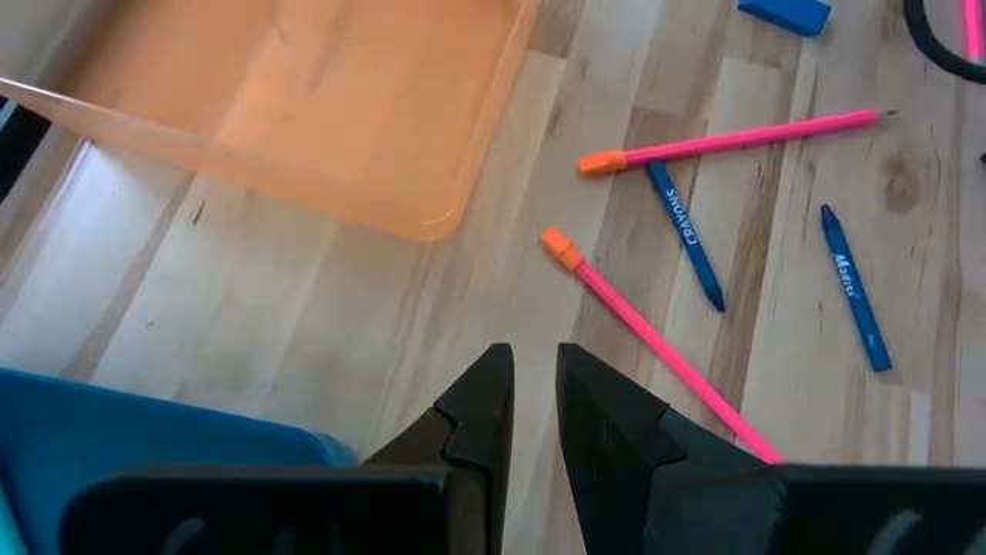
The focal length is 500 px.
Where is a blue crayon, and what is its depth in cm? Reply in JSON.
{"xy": [865, 316], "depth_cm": 24.4}
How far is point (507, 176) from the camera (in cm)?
27.2
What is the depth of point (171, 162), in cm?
27.3
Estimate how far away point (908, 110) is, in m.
0.280
